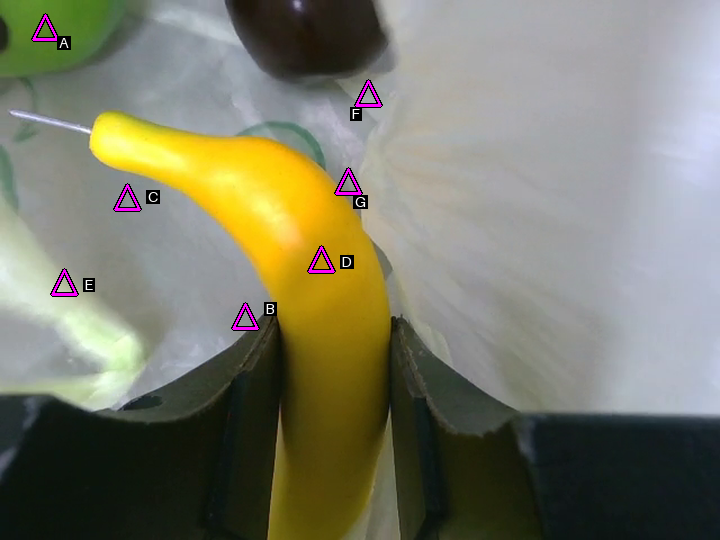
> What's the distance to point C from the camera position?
179 millimeters
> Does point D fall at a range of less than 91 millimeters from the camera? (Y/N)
N
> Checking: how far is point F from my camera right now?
199 millimeters
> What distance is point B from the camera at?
191 millimeters
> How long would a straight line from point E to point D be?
125 millimeters
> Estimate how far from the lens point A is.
165 millimeters
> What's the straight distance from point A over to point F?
128 millimeters
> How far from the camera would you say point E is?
176 millimeters
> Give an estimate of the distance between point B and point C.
69 millimeters
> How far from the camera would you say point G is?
197 millimeters
